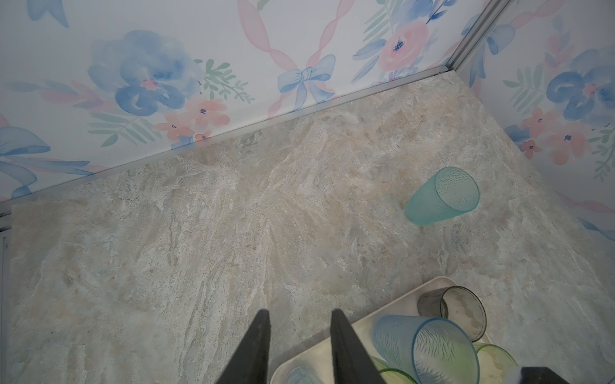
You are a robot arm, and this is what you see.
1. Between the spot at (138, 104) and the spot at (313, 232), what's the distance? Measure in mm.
391 mm
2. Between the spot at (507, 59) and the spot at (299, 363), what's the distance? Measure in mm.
844 mm
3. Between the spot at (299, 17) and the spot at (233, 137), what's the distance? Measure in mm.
259 mm
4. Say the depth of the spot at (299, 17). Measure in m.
0.385 m
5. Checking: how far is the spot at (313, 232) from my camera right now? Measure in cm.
44.2 cm
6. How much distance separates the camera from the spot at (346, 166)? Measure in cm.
50.5 cm
